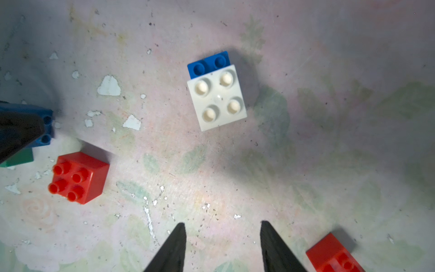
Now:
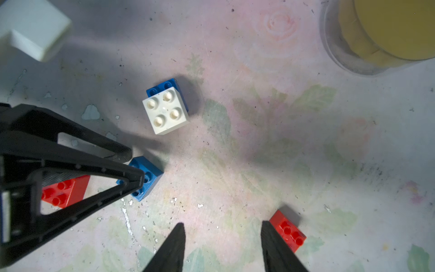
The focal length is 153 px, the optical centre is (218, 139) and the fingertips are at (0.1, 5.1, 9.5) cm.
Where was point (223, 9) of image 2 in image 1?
out of view
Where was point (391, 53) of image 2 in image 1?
out of view
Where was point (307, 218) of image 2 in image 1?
[363, 246]
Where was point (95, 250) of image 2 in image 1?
[112, 248]
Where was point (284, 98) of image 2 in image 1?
[368, 96]
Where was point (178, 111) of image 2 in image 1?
[239, 102]
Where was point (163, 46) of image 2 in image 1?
[212, 1]
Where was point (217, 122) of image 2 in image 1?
[272, 118]
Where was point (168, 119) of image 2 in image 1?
[222, 113]
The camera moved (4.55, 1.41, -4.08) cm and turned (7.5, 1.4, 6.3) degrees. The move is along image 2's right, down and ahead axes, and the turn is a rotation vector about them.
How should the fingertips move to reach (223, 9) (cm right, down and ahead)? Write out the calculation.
Same point in image 1: out of view, so can't triangulate
Depth: about 18.2 cm
Right of the camera: about 0.6 cm
Down from the camera: about -14.4 cm
From the fingertips = (right, down, depth) - fingertips = (0.6, -14.4, 18.2) - (0.1, 5.1, 9.5) = (0.5, -19.5, 8.7) cm
Between the fingers? no
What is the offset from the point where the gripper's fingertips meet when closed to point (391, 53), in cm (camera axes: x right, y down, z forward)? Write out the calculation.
Same point in image 1: out of view, so can't triangulate
Depth: about 13.2 cm
Right of the camera: about 14.9 cm
Down from the camera: about -7.0 cm
From the fingertips = (right, down, depth) - fingertips = (14.9, -7.0, 13.2) - (0.1, 5.1, 9.5) = (14.8, -12.1, 3.7) cm
Between the fingers? no
